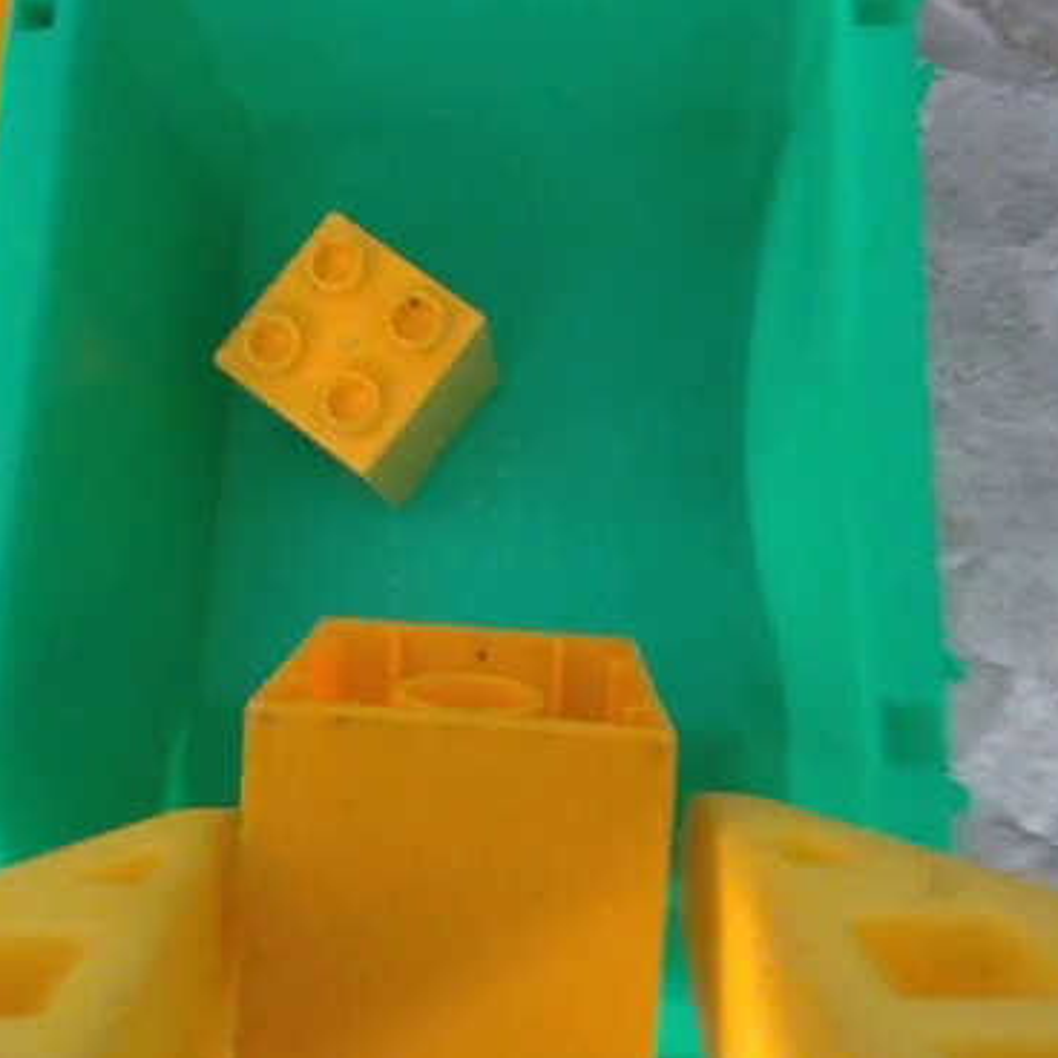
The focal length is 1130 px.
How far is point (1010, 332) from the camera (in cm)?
20.7
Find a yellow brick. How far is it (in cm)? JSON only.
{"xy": [352, 346], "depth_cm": 17.9}
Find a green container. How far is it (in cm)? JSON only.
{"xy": [576, 35], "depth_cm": 19.8}
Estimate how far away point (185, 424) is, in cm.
19.5
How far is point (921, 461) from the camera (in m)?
0.129
